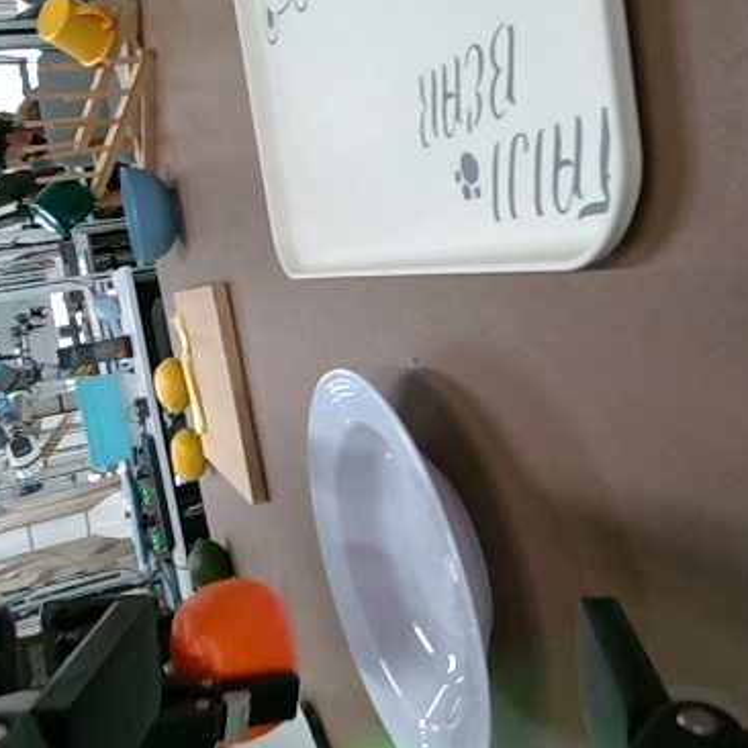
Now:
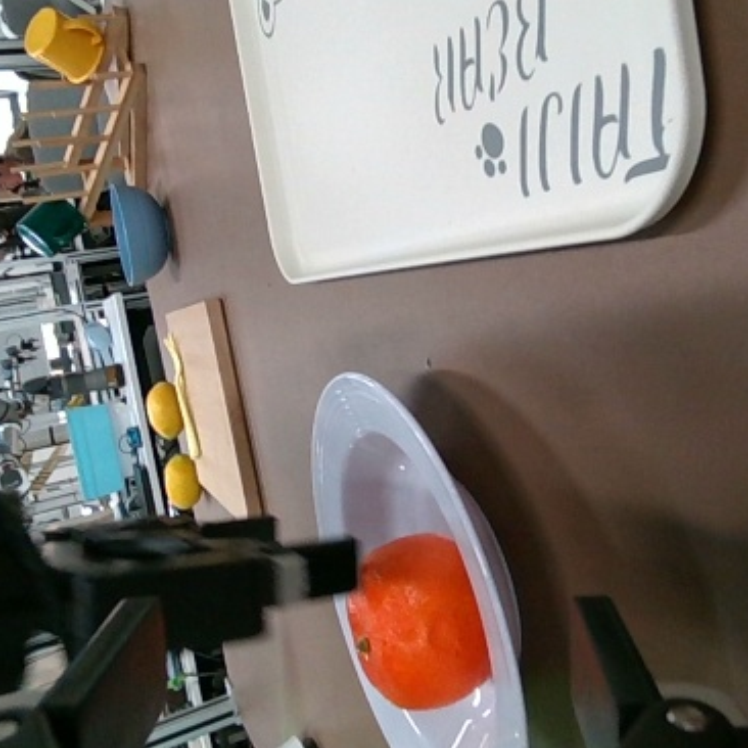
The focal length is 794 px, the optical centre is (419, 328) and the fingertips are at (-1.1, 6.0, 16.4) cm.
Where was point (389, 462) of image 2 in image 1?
[376, 451]
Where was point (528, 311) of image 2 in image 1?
[499, 323]
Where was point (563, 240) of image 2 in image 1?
[526, 266]
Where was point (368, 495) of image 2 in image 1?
[358, 480]
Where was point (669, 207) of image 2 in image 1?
[612, 246]
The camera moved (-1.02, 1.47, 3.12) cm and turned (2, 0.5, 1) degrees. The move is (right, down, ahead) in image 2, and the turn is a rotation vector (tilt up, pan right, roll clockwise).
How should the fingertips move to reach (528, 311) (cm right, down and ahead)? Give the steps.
In image 1: (499, 323)
Lens distortion: small
Without the rotation = (499, 323) rotated by (-2, -0.5, -1) degrees = (492, 349)
Disparity in y = 349 - 311 = 38 px
Pixels from centre = 349 - 328 = 21 px
Depth = (focal length · move down - pixels from centre · move ahead) / disparity = (794 · 1.47 - 21 · 3.12) / 38 = (1167.18 - 65.52) / 38 = 1101.66 / 38 = 29.0 cm
Right of the camera = (x - centre x) · depth / focal length = (528 - 419) · 29.0 / 794 = 4.0 cm
Down from the camera = (y - centre y) · depth / focal length = (311 - 328) · 29.0 / 794 = -0.6 cm
Offset = (right, down, depth) - fingertips = (4.0, -0.6, 29.0) - (-1.1, 6.0, 16.4) = (5.1, -6.6, 12.6) cm
Between the fingers? no
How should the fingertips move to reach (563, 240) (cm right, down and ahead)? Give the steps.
In image 1: (526, 266)
Lens distortion: small
Without the rotation = (526, 266) rotated by (-2, -0.5, -1) degrees = (518, 292)
Disparity in y = 292 - 240 = 52 px
Pixels from centre = 292 - 328 = -36 px
Depth = (focal length · move down - pixels from centre · move ahead) / disparity = (794 · 1.47 - (-36) · 3.12) / 52 = (1167.18 - (-112.32)) / 52 = 1279.5 / 52 = 24.6 cm
Right of the camera = (x - centre x) · depth / focal length = (563 - 419) · 24.6 / 794 = 4.5 cm
Down from the camera = (y - centre y) · depth / focal length = (240 - 328) · 24.6 / 794 = -2.7 cm
Offset = (right, down, depth) - fingertips = (4.5, -2.7, 24.6) - (-1.1, 6.0, 16.4) = (5.6, -8.7, 8.2) cm
Between the fingers? no
